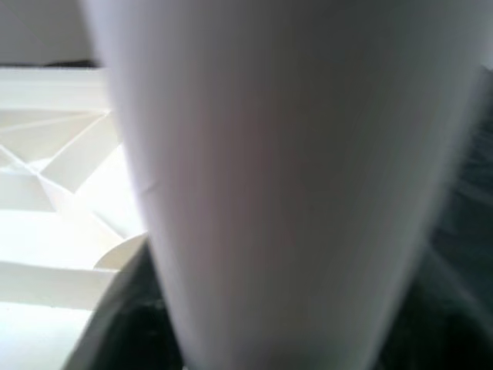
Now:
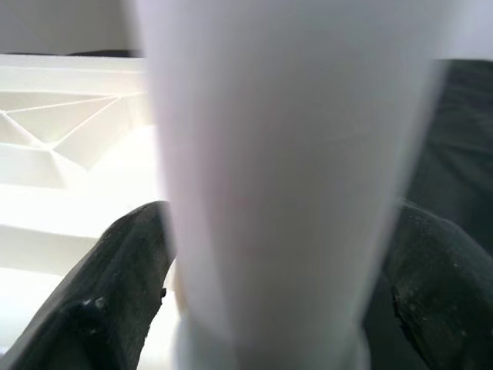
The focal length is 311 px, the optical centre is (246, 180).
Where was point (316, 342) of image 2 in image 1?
out of view
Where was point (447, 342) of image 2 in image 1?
out of view
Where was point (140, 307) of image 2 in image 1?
on the gripper
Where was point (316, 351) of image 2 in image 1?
out of view
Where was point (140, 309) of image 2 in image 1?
on the gripper
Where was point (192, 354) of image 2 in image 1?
out of view
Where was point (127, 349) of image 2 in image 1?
on the gripper
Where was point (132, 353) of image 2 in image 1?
on the gripper
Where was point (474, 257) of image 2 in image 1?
out of view
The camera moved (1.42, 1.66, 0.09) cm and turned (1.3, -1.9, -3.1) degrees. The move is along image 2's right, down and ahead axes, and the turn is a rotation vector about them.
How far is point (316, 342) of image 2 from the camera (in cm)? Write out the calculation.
Same point in image 1: out of view, so can't triangulate
Depth ≈ 6.7 cm
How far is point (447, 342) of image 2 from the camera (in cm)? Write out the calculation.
Same point in image 1: out of view, so can't triangulate
Depth ≈ 6.1 cm
